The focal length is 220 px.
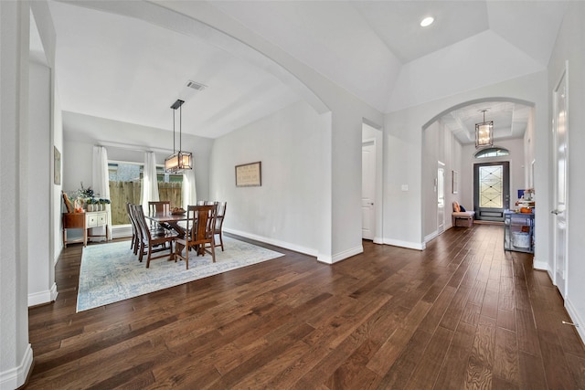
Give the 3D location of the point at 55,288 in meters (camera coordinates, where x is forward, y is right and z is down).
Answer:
(2.41, -2.55, 1.00)

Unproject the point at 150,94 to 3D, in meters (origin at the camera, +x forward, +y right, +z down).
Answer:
(3.97, -2.51, -1.78)

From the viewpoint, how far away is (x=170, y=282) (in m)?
2.80

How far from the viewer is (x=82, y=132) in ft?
17.0

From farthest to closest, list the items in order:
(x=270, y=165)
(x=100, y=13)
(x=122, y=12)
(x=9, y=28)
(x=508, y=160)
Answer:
(x=508, y=160) → (x=270, y=165) → (x=100, y=13) → (x=122, y=12) → (x=9, y=28)

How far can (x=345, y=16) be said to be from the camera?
2.75 metres

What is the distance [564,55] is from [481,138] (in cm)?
349

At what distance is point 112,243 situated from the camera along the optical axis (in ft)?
16.3

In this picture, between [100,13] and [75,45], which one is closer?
[100,13]

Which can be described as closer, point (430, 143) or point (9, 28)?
point (9, 28)

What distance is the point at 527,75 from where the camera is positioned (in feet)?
10.6

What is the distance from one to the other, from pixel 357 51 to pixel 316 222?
2.68m

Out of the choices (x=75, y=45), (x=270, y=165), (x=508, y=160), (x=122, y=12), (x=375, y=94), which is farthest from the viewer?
(x=508, y=160)

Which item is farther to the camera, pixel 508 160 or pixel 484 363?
pixel 508 160

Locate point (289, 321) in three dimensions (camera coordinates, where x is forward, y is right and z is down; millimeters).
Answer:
(1959, -28, 1100)

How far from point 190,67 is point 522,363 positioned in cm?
448

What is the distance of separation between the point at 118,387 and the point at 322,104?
352cm

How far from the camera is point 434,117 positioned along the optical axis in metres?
4.09

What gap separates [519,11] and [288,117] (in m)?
3.35

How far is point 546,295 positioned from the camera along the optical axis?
2.38m

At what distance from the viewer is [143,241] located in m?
3.60

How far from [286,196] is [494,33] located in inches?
155

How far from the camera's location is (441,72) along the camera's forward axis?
3695 millimetres
